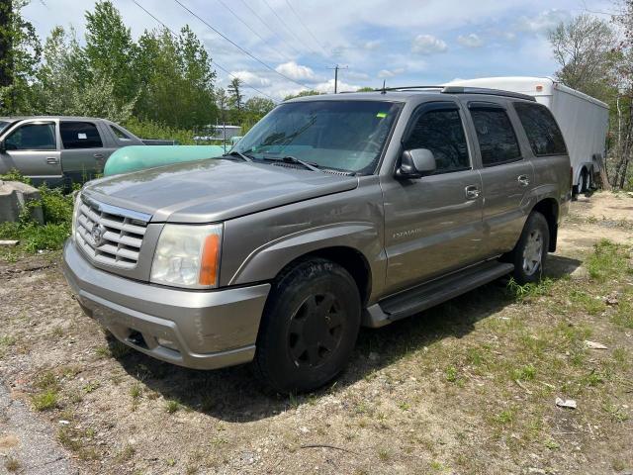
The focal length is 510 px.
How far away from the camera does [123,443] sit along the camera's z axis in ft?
9.01

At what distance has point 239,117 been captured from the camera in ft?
241

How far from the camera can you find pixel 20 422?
2893 mm

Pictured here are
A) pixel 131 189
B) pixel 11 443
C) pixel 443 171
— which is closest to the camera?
pixel 11 443

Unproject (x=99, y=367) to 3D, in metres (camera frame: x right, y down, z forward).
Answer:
(-1.50, 0.90, 3.50)

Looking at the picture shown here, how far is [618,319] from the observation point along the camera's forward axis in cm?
472

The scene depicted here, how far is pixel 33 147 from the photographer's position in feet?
30.5

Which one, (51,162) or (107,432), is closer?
(107,432)

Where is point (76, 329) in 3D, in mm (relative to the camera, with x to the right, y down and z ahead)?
(-1926, 735, 4078)

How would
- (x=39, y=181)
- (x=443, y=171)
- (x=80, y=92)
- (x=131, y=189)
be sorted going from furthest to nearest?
(x=80, y=92), (x=39, y=181), (x=443, y=171), (x=131, y=189)

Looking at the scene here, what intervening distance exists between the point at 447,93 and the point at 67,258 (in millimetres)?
3274

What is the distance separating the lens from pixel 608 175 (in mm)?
17469

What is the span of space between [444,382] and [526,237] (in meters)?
2.32

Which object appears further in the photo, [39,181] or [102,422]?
[39,181]

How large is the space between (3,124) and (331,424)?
9133 mm

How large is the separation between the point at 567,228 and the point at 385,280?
7.09 metres

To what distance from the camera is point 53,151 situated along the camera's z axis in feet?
30.7

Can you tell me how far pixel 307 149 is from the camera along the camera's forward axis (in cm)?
382

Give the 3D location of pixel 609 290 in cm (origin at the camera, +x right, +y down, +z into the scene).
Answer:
(321, 58, 557)

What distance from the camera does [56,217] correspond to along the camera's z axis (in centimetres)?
725

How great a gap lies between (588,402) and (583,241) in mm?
5514

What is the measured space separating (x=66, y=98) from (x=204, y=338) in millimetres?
18702

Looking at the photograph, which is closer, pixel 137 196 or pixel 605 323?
pixel 137 196
